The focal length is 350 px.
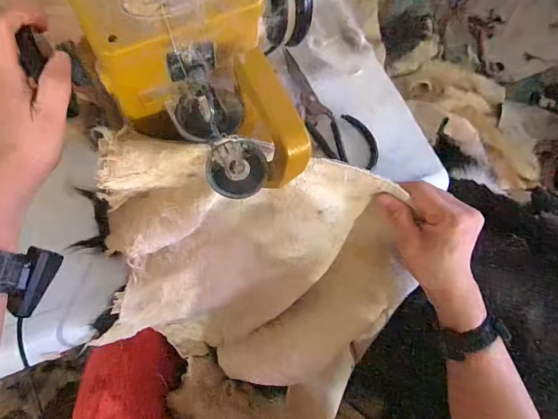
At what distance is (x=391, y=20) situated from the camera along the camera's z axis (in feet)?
4.38

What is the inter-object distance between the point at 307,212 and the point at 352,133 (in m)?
0.19

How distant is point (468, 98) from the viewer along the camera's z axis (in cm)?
134.0

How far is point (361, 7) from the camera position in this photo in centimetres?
125.5

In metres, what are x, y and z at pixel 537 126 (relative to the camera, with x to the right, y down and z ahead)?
(0.975, -0.311, 1.460)

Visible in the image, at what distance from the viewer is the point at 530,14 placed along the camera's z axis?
4.792 ft

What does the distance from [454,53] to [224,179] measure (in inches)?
58.61

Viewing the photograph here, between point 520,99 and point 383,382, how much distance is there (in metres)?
1.36

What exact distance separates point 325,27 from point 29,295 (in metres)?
0.54

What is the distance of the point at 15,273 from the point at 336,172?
31.6 centimetres

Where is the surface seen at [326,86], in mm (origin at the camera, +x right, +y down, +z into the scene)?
(68, -182, 537)

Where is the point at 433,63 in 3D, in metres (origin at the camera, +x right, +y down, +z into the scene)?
(0.557, -0.532, 1.374)

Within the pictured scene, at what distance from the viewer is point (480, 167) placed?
865mm

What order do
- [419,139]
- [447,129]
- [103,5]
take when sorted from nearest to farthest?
[103,5]
[419,139]
[447,129]

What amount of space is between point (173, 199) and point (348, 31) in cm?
39.6

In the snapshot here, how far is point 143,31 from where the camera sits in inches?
9.93

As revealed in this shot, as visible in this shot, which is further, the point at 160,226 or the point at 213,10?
the point at 160,226

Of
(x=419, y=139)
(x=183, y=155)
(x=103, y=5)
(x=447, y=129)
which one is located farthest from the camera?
(x=447, y=129)

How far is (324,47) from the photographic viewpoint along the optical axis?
1.789 ft

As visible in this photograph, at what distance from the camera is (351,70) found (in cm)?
55.4

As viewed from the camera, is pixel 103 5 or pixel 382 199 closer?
pixel 103 5

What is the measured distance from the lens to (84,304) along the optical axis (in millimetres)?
396

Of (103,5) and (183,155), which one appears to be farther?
(183,155)
